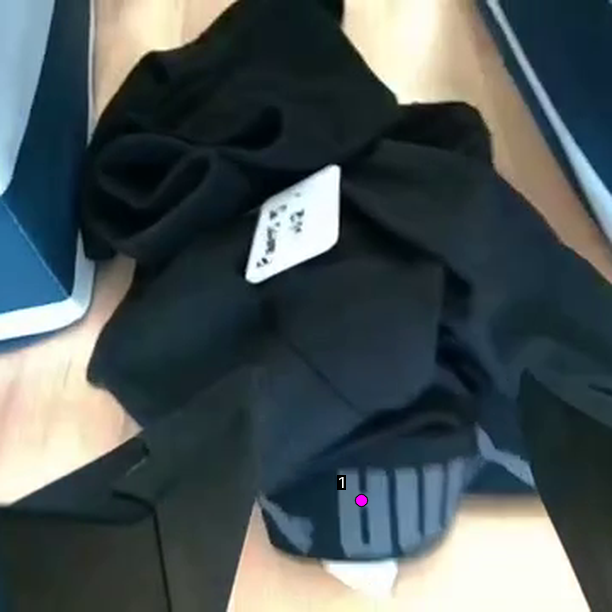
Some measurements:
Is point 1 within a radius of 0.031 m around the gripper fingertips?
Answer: no
